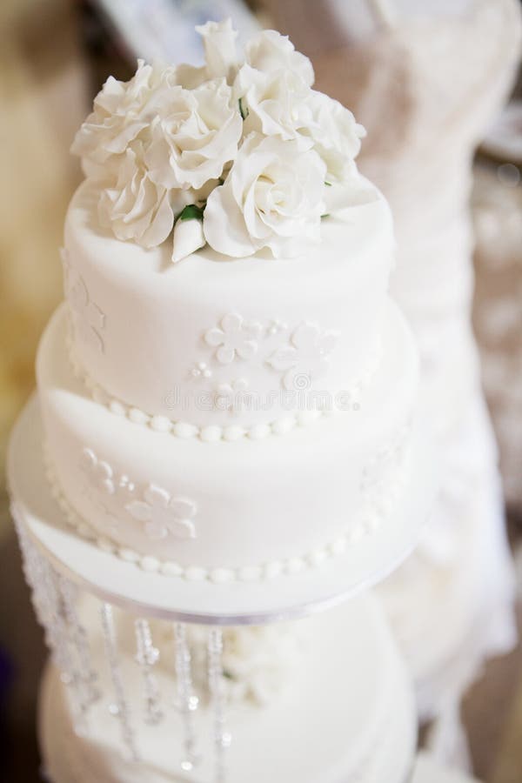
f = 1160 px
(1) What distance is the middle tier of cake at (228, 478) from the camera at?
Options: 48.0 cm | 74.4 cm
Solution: 74.4 cm
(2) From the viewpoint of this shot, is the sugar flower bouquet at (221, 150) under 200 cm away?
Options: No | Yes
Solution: Yes
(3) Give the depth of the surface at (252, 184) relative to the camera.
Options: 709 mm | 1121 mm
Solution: 709 mm
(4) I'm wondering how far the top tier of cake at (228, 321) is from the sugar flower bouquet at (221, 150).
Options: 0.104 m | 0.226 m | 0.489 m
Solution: 0.104 m
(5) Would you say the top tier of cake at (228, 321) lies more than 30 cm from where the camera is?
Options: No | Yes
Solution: Yes
